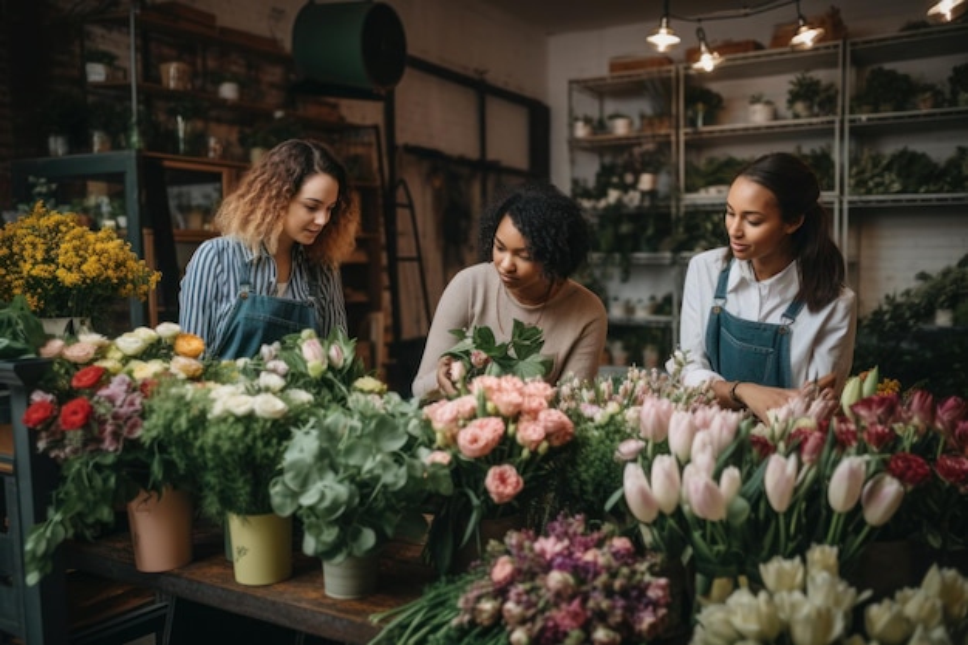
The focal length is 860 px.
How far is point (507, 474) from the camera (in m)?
1.350
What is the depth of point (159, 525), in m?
1.560
